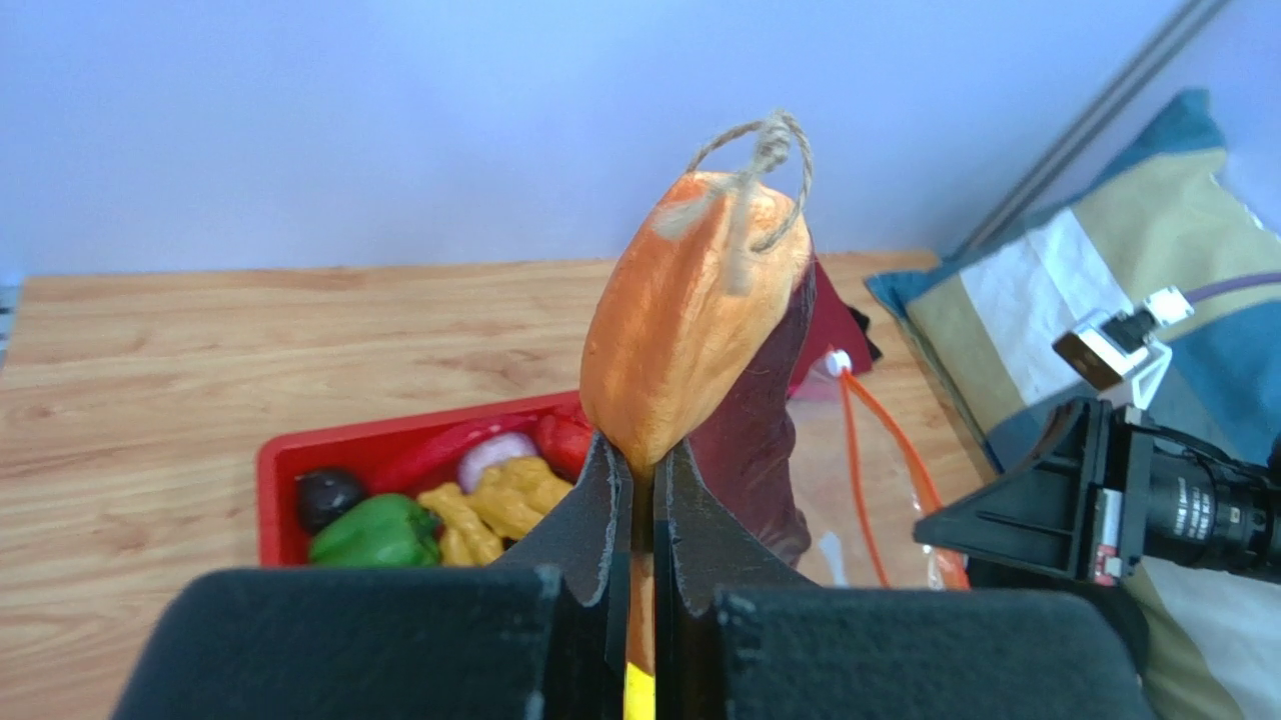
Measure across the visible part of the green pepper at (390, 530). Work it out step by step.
Real size ≈ 8.4 cm
Edge pixels: (321, 530), (434, 530)
Size in the image = 434 - 321 = 113 px
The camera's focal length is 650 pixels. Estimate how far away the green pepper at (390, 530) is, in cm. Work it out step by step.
Depth = focal length · real size / size in the image = 650 · 8.4 / 113 = 48.3 cm
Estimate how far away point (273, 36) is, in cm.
49.3
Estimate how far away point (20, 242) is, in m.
0.58
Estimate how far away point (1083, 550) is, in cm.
33.9
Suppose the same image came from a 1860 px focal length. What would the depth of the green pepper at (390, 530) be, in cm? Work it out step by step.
Depth = focal length · real size / size in the image = 1860 · 8.4 / 113 = 138.3 cm
